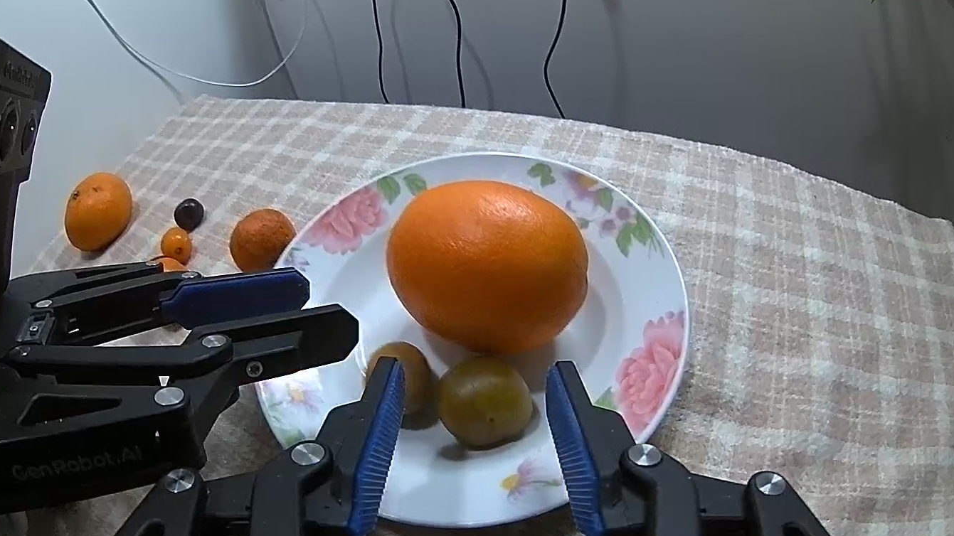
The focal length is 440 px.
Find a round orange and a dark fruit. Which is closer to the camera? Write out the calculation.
Round orange: at (486, 262), depth ~ 14.0 cm
Dark fruit: at (189, 214), depth ~ 27.4 cm
Comparison: 14.0 < 27.4
Answer: round orange
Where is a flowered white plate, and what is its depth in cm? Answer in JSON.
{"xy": [628, 339], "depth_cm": 16.0}
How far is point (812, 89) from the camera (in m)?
0.322
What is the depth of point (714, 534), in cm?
6.2
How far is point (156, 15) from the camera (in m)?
0.373
